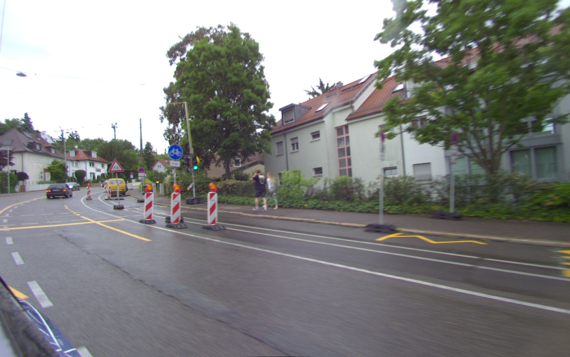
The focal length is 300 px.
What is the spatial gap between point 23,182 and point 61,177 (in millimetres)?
7400

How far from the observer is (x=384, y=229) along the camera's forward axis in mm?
8116

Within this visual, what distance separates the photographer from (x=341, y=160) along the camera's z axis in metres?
22.3

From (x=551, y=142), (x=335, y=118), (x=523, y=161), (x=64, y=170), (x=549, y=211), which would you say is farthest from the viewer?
(x=64, y=170)

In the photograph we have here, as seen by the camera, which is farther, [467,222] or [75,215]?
[75,215]

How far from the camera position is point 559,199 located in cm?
792

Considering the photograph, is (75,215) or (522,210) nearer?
(522,210)

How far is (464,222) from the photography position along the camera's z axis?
8502mm

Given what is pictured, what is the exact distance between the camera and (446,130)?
1030 cm

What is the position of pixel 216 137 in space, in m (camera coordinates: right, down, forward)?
(-4.27, -2.59, 19.69)

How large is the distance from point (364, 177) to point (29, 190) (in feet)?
178

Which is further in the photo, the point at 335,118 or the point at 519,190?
the point at 335,118

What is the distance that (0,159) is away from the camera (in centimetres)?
4721

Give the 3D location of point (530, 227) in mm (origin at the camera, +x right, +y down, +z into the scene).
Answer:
(6263, 1215, 7427)

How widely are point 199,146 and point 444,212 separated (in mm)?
15883

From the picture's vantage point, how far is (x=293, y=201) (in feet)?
46.5

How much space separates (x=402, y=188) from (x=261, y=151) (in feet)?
45.3

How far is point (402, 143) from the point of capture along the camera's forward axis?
1793 cm

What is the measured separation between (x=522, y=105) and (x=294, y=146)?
16.0 m

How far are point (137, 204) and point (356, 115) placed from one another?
1750cm

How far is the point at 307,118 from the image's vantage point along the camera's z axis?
2373 centimetres

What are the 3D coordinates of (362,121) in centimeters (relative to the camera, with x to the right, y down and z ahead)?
(552, -364, 2002)

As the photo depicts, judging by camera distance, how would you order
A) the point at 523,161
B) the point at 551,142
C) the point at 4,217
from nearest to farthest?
the point at 551,142
the point at 523,161
the point at 4,217
